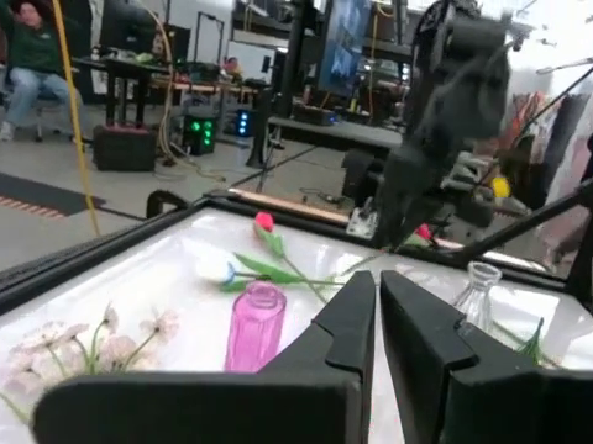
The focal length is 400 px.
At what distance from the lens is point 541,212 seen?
2.262 ft

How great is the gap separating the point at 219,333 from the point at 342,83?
1398 mm

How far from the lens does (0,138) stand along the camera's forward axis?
14.471ft

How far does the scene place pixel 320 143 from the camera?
4.571 feet

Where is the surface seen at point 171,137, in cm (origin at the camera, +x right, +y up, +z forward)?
(-153.9, 105.0, 516.1)

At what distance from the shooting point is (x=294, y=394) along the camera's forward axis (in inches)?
1.35

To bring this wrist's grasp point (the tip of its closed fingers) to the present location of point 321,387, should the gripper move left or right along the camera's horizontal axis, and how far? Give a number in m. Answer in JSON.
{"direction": "left", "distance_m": 0.019}

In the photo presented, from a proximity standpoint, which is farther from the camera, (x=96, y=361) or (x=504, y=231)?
(x=504, y=231)

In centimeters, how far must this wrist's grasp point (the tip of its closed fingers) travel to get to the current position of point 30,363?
32.8

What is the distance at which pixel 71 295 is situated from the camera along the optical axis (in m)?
0.46

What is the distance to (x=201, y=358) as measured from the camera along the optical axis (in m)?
0.40

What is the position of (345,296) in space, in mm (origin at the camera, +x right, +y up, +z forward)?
(11, -16, 86)

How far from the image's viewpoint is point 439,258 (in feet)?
2.46

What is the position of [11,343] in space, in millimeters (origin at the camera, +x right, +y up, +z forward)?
(-252, -109, 381)

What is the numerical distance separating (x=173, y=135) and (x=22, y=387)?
5.20 metres

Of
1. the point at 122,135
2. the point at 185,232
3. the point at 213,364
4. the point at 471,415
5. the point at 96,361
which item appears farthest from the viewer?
the point at 122,135

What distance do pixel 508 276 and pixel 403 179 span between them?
45.8 centimetres

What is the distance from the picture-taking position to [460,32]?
0.41 metres

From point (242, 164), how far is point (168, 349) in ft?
16.29

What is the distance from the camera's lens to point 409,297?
0.08m

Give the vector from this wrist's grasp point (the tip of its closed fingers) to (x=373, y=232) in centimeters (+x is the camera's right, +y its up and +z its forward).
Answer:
(13.5, -0.1, 68.8)

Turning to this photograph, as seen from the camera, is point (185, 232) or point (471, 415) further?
point (185, 232)

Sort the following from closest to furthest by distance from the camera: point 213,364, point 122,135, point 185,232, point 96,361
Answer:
1. point 96,361
2. point 213,364
3. point 185,232
4. point 122,135

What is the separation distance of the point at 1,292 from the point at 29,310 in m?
0.03

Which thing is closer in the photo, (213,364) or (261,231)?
(213,364)

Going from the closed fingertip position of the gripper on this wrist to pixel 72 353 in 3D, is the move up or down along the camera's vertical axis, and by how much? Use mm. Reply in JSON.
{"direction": "down", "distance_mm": 83}

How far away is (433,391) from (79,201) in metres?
3.54
